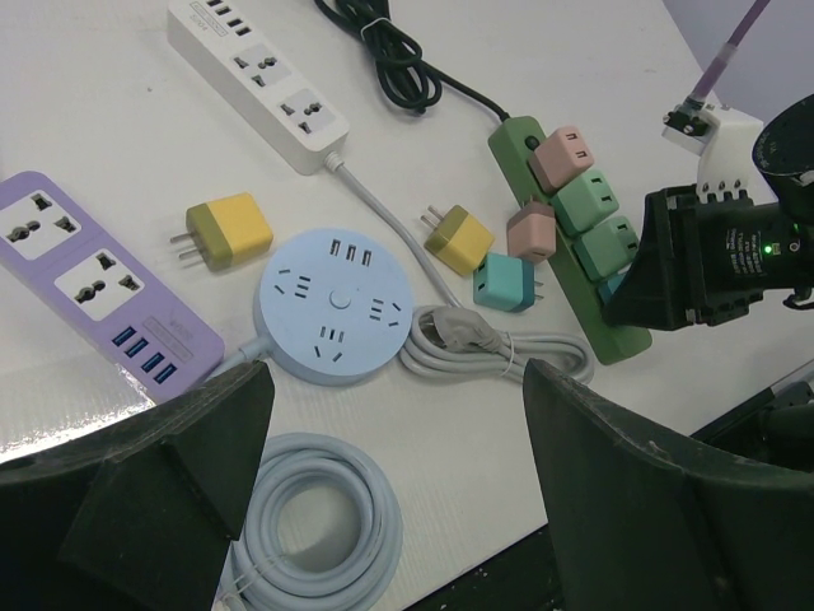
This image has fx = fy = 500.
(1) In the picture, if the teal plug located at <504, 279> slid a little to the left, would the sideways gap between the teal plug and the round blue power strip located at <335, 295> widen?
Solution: no
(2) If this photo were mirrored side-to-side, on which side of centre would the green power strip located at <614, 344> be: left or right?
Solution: left
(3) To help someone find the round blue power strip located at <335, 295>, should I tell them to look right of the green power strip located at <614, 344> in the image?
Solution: no
